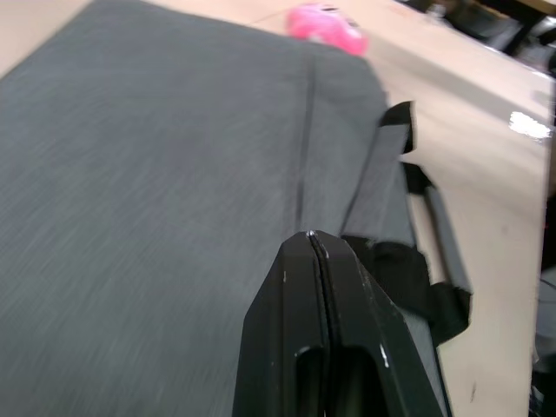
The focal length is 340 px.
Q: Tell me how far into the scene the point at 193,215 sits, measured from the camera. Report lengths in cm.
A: 17.0 cm
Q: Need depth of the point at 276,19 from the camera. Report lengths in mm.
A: 465 mm
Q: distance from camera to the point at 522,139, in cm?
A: 41.1 cm
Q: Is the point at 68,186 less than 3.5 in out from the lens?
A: no
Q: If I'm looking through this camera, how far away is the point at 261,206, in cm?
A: 18.4 cm
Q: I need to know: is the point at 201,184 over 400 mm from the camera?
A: no
